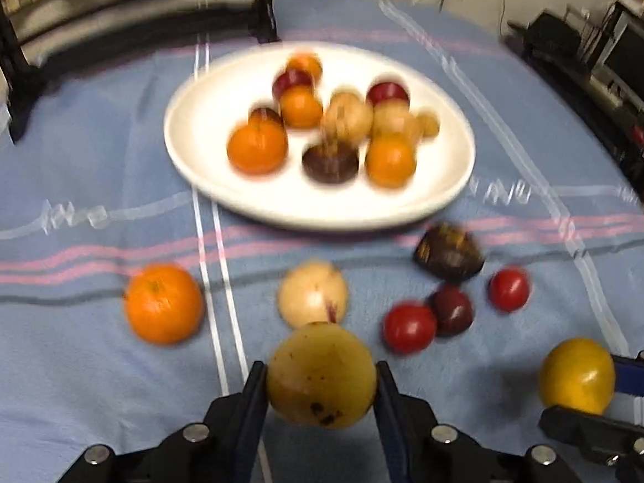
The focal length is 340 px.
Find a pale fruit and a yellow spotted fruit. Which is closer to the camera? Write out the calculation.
Pale fruit: at (313, 294), depth ≈ 18.0 cm
Yellow spotted fruit: at (322, 374), depth ≈ 9.9 cm
Comparison: 9.9 < 18.0
Closer: yellow spotted fruit
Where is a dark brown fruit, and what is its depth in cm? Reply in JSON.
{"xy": [449, 253], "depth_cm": 20.8}
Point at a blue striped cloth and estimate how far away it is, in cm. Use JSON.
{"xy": [42, 374], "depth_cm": 15.8}
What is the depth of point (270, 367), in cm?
10.9
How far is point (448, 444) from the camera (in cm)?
7.1
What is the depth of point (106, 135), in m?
0.254
